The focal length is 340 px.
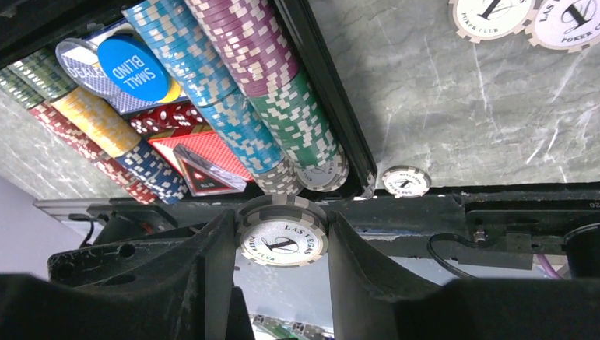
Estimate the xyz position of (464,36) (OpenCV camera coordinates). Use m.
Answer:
(0.088, -0.072, 0.181)

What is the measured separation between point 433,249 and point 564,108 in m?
0.199

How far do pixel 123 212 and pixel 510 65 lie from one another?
543mm

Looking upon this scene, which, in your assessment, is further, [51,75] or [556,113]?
[51,75]

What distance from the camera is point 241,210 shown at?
0.136m

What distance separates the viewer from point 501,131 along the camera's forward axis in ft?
0.737

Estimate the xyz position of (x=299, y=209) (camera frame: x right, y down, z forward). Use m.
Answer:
(0.000, 0.016, 0.133)

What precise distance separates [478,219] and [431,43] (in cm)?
17.5

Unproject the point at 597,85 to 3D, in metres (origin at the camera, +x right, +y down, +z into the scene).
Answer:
(0.162, -0.046, 0.184)

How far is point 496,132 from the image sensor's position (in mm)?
226

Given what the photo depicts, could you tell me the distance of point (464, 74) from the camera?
0.201 m

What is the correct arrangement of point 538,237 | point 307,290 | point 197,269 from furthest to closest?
point 307,290 > point 538,237 > point 197,269

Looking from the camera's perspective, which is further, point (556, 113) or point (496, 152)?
point (496, 152)

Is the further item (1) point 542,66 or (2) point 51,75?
(2) point 51,75

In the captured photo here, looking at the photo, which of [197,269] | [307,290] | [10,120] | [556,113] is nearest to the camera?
[197,269]

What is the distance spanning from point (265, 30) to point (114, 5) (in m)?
0.087

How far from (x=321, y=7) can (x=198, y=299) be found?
0.576 ft

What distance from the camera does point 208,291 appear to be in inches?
3.26

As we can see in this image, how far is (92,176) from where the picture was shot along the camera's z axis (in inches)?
19.24

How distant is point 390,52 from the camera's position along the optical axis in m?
0.204

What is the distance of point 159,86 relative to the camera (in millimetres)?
231

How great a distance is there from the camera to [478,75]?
0.199 meters

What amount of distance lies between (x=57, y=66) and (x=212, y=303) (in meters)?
0.261
